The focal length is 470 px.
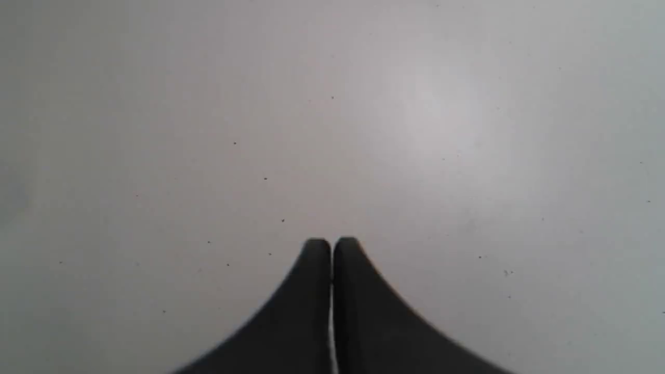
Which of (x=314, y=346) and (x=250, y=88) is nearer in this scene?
(x=314, y=346)

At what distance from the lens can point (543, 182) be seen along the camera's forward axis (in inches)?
9.81

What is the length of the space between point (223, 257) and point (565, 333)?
0.176m

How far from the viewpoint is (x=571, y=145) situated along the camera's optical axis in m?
0.254

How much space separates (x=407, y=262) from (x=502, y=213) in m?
0.057

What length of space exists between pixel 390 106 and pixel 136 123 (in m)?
0.129

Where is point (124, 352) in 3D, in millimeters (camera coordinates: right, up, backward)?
(-93, -89, -217)

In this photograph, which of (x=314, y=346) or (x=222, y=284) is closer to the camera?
(x=314, y=346)

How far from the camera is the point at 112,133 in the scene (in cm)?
23.1

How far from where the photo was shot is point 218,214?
230mm

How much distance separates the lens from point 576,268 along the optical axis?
24.4 cm

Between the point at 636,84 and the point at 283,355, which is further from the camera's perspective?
the point at 636,84

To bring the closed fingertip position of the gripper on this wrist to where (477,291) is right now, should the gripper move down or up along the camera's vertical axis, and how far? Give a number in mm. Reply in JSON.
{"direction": "down", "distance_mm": 37}

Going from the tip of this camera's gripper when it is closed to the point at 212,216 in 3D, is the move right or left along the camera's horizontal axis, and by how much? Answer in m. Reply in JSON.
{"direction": "left", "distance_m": 0.058}

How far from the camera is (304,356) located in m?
0.065

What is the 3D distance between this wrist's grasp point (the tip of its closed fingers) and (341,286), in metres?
0.030

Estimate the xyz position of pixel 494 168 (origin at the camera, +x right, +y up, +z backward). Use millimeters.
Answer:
(89, -4, -248)

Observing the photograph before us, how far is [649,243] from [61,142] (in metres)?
0.305

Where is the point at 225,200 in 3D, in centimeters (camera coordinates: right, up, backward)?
(-5.0, -2.0, -23.2)

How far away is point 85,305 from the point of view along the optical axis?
21.9cm

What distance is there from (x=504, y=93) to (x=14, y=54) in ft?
0.822

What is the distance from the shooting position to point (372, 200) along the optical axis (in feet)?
0.784

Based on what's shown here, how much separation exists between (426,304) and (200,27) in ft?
0.595

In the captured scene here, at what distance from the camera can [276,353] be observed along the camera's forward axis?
2.60 inches

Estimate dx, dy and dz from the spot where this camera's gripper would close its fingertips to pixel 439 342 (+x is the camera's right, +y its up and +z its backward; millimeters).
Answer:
(15, 2, 51)
